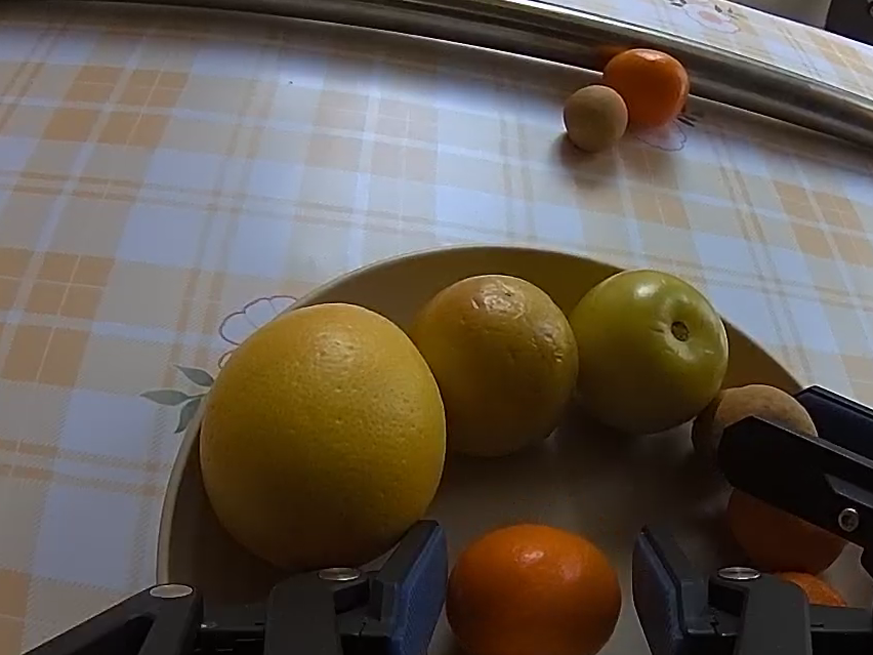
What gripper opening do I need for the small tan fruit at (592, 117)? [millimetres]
27
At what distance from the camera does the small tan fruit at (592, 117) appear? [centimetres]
30.3
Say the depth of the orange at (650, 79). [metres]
0.319
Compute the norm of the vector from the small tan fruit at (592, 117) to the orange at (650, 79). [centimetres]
4.0
